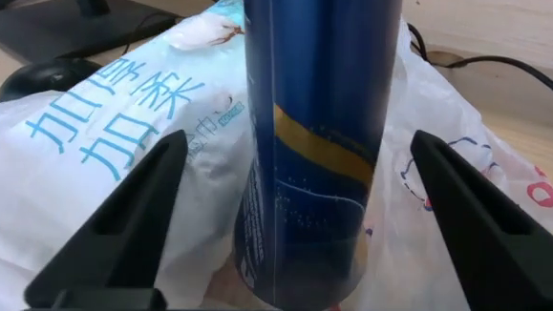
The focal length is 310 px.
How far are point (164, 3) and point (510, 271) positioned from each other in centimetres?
54.3

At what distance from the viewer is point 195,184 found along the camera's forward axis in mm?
118

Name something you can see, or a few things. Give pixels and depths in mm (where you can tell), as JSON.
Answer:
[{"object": "tall dark-blue pouch", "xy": [319, 126]}, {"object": "pale-blue tissue pack", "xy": [117, 116], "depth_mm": 129}, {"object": "shopping bag", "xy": [407, 239]}]

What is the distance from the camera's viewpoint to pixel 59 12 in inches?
17.88

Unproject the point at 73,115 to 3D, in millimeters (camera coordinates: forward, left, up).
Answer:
(128, 84, 16)

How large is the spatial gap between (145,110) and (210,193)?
1.81 inches

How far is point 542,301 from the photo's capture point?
0.207ft

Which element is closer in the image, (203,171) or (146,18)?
(203,171)

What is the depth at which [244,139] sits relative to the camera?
0.13 m

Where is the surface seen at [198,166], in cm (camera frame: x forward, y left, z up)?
(12.0, 3.0, -0.4)

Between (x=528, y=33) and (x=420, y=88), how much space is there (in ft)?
0.86

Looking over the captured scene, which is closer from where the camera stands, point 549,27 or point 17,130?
point 17,130

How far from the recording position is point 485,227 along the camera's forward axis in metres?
0.08

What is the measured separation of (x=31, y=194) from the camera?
0.12 meters

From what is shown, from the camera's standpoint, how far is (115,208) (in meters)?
0.08

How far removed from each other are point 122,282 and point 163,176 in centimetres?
3.5

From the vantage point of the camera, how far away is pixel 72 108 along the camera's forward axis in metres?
0.13

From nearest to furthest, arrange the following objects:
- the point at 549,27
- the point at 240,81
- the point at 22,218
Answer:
the point at 22,218 < the point at 240,81 < the point at 549,27
